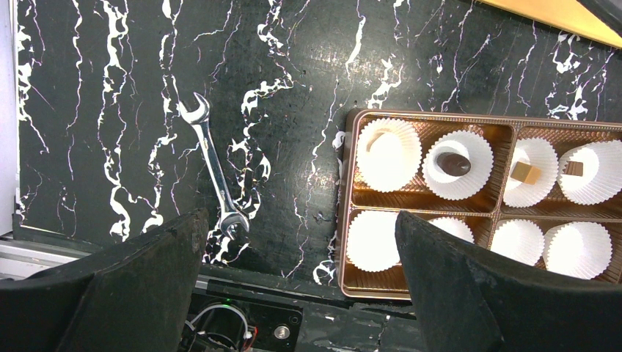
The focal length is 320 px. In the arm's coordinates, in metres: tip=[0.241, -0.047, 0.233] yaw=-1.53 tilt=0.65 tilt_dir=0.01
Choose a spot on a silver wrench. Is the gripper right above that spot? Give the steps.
Silver wrench: pixel (197, 117)
Where the gripper would land: (298, 151)
Error right in the picture ≈ -0.112 m
Error up in the picture ≈ 0.038 m
Picture right, in the arm's axes = (cos(yaw), sin(yaw)) = (cos(-1.53), sin(-1.53)) = (0.041, -0.999)
Picture up, in the arm's axes = (-sin(yaw), cos(yaw)) = (0.999, 0.041)
Move = error right * picture right + error up * picture up = -0.112 * (0.041, -0.999) + 0.038 * (0.999, 0.041) = (0.033, 0.113) m
Target = tip + move = (0.241, -0.047) + (0.033, 0.113) = (0.274, 0.066) m
Length of the move = sqrt(0.033^2 + 0.113^2) = 0.118 m
Lined up (within 0.02 m)? 0.118 >= 0.02, so no
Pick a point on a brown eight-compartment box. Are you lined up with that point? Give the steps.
Brown eight-compartment box: pixel (483, 209)
Where the gripper would land: (298, 151)
Error right in the picture ≈ 0.196 m
Error up in the picture ≈ -0.056 m
Picture right, in the arm's axes = (cos(yaw), sin(yaw)) = (cos(-1.53), sin(-1.53)) = (0.041, -0.999)
Picture up, in the arm's axes = (-sin(yaw), cos(yaw)) = (0.999, 0.041)
Move = error right * picture right + error up * picture up = 0.196 * (0.041, -0.999) + (-0.056) * (0.999, 0.041) = (-0.048, -0.198) m
Target = tip + move = (0.241, -0.047) + (-0.048, -0.198) = (0.193, -0.245) m
Length of the move = sqrt((-0.048)^2 + (-0.198)^2) = 0.204 m
Lined up (within 0.02 m)? 0.204 >= 0.02, so no
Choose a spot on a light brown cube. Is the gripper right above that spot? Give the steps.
Light brown cube: pixel (525, 172)
Where the gripper would land: (298, 151)
Error right in the picture ≈ 0.249 m
Error up in the picture ≈ -0.020 m
Picture right, in the arm's axes = (cos(yaw), sin(yaw)) = (cos(-1.53), sin(-1.53)) = (0.041, -0.999)
Picture up, in the arm's axes = (-sin(yaw), cos(yaw)) = (0.999, 0.041)
Move = error right * picture right + error up * picture up = 0.249 * (0.041, -0.999) + (-0.020) * (0.999, 0.041) = (-0.010, -0.250) m
Target = tip + move = (0.241, -0.047) + (-0.010, -0.250) = (0.231, -0.297) m
Length of the move = sqrt((-0.010)^2 + (-0.250)^2) = 0.250 m
Lined up (within 0.02 m)? 0.250 >= 0.02, so no
